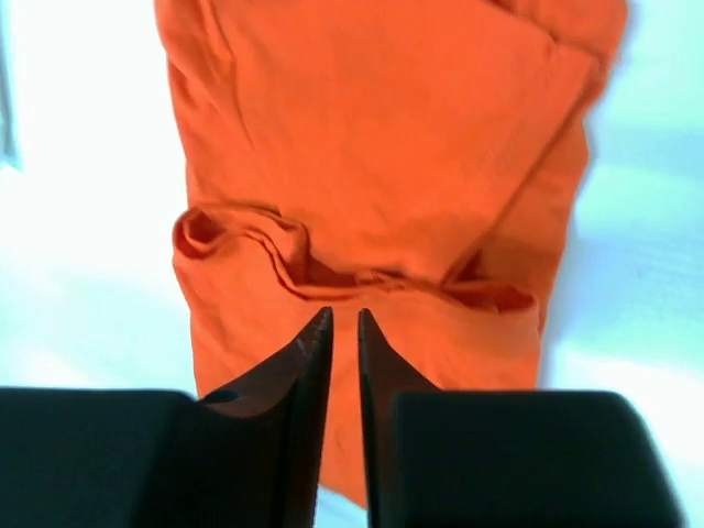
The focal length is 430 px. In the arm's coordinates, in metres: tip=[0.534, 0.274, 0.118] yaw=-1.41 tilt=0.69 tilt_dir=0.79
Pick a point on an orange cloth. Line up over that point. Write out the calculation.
Orange cloth: at (387, 156)
Going straight down, the gripper lands at: (425, 250)
Offset right in the image ≈ -0.022 m
Offset up in the image ≈ 0.045 m
Image right, in the arm's axes = (cos(yaw), sin(yaw)) = (cos(-1.41), sin(-1.41)) = (0.160, -0.987)
Image up, in the arm's axes = (-sin(yaw), cos(yaw)) = (0.987, 0.160)
Move = offset right × image right + offset up × image up = -0.022 × (0.160, -0.987) + 0.045 × (0.987, 0.160) = (0.041, 0.029) m
New position = tip + move = (0.534, 0.274) + (0.041, 0.029) = (0.575, 0.303) m
Length of the move = √(0.041² + 0.029²) = 0.050 m
Lined up before the move (within 0.02 m)? 0.050 ≥ 0.02, so no
